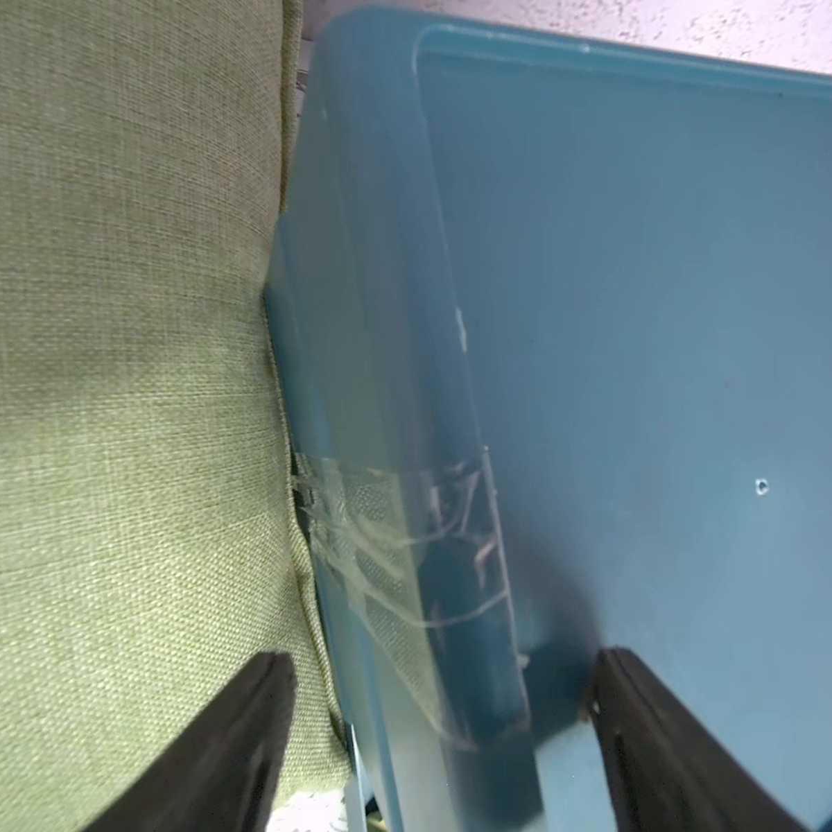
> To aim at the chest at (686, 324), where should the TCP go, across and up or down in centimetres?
right 5.3 cm, up 5.7 cm
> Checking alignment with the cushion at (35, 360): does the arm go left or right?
left
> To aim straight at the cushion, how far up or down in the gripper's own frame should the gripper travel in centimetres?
up 4.0 cm
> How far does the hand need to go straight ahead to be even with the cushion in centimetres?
6.4 cm
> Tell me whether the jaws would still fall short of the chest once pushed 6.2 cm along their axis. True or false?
false
